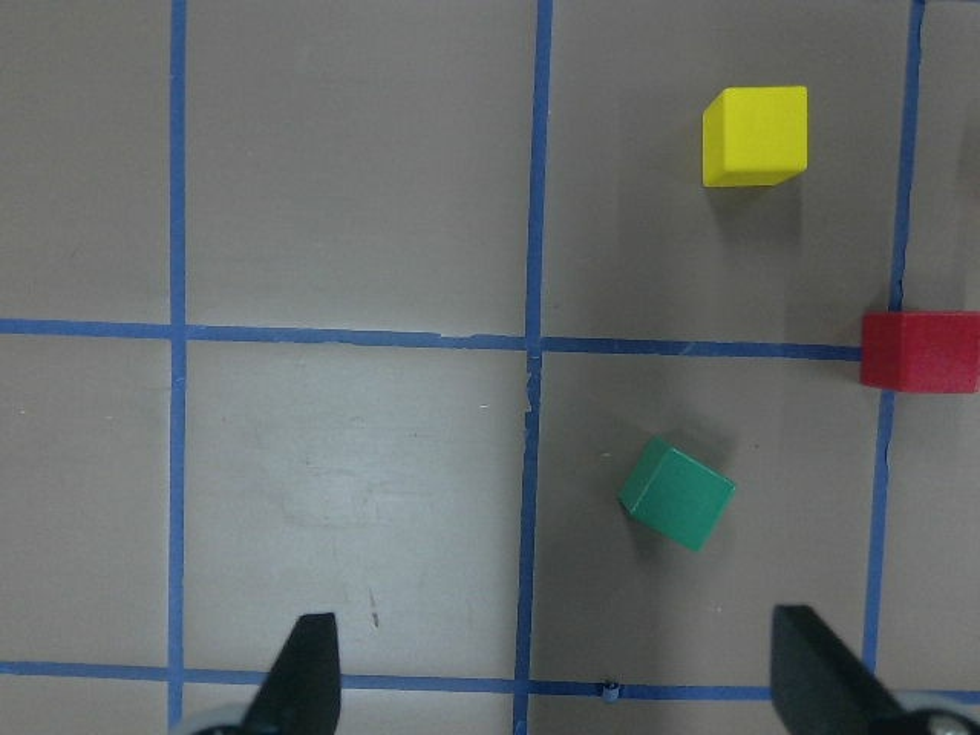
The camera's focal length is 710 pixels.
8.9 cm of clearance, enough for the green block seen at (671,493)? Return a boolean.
True
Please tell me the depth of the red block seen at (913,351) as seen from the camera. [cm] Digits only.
42.8
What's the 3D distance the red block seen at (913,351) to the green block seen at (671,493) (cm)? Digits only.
16.9
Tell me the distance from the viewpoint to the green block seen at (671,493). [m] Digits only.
0.431
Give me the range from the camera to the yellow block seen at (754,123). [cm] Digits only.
41.9
